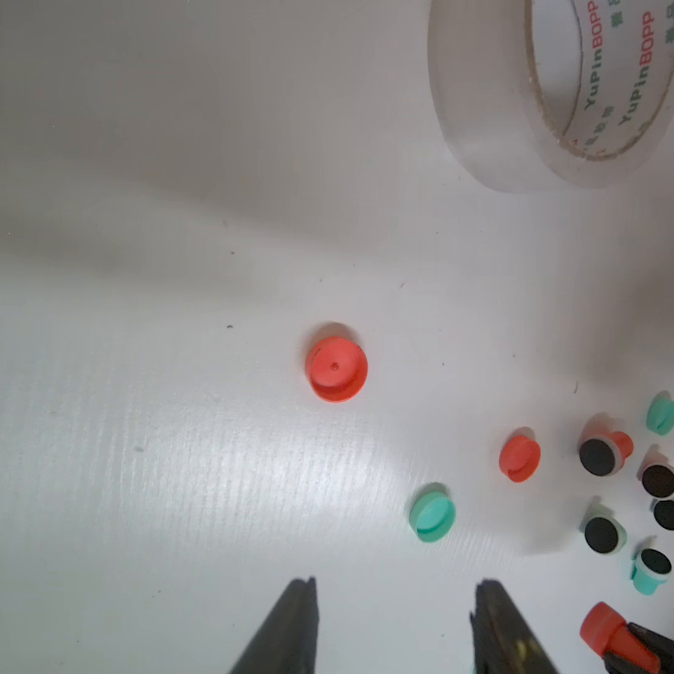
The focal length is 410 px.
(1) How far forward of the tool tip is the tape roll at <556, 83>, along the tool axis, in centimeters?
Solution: 16.7
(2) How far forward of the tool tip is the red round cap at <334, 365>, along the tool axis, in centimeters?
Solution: 9.8
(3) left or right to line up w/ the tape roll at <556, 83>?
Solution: right
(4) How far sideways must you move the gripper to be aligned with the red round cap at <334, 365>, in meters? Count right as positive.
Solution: -0.027
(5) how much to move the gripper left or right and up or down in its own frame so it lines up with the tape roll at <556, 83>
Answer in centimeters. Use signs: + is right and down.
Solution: (7.5, -11.3)
